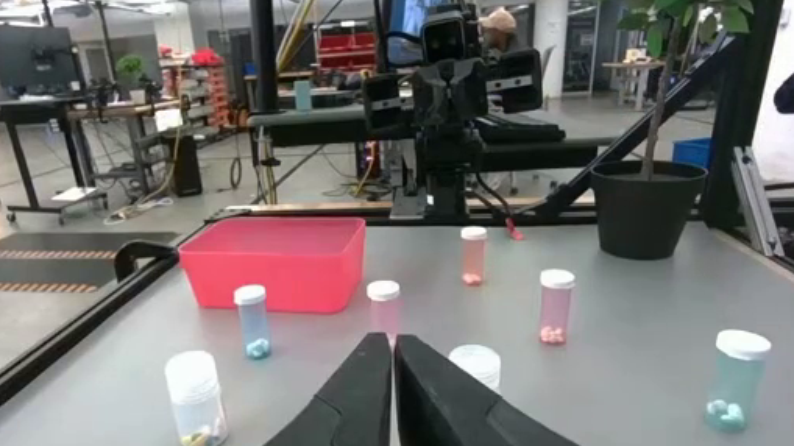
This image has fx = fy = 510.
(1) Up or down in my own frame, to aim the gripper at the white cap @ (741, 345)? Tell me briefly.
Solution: The gripper should go down.
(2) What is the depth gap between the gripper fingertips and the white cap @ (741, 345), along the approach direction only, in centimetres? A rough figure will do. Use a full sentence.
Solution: Measured along the approach axis, the fingertips are short of the white cap @ (741, 345) by 24 cm.
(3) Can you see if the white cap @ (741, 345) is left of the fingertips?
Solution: No
